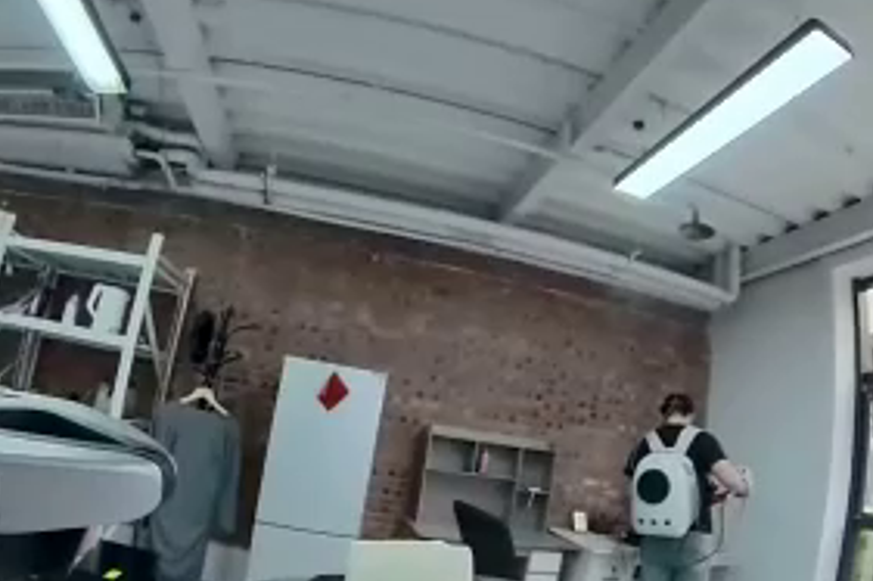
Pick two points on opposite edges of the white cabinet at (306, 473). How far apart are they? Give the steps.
Actual span ≈ 53.1 cm
Endpoints: (265, 466), (369, 484)
Span in pixels = √((369 - 265)² + (484 - 466)²) = 106 px
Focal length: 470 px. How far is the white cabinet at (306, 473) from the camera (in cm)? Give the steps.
Distance = focal length · actual span / span in pixels = 470 · 53.1 / 106 = 235.4 cm
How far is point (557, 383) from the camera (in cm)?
315.8
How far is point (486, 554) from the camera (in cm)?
189.0
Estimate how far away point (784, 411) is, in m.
2.586
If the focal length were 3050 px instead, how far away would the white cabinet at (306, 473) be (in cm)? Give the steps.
Distance = focal length · actual span / span in pixels = 3050 · 53.1 / 106 = 1527.9 cm
